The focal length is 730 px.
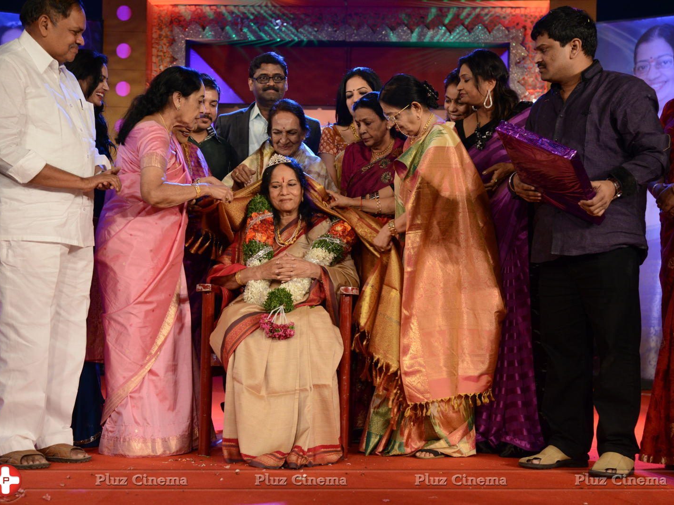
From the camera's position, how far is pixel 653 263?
6443mm

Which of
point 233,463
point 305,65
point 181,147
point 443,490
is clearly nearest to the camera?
point 443,490

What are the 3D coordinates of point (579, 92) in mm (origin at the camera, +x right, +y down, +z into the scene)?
(1092, -722, 3283)

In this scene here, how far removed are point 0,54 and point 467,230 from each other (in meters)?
2.34

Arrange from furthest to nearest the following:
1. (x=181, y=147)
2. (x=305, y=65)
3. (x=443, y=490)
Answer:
(x=305, y=65), (x=181, y=147), (x=443, y=490)

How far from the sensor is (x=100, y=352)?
3893 millimetres

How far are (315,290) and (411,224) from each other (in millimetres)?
599

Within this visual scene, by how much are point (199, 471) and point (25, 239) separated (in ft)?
4.16

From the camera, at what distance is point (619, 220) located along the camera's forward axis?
3.11m

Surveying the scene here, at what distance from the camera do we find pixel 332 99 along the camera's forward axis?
8.03 meters

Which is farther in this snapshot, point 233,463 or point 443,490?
point 233,463

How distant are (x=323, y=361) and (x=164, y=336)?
2.72 feet

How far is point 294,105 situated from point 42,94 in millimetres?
1462

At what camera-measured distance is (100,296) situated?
3.84 m

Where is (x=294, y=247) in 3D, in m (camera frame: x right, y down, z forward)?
(-0.23, -0.03, 3.96)

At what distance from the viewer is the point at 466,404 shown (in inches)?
145

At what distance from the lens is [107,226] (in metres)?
3.74

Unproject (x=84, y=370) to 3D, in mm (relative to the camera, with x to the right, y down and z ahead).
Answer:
(-1329, 619, 3854)

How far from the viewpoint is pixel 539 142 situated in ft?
9.23

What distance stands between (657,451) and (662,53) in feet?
14.3

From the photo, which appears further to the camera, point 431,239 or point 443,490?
point 431,239

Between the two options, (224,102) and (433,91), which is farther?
(224,102)

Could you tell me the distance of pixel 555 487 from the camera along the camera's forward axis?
2931mm
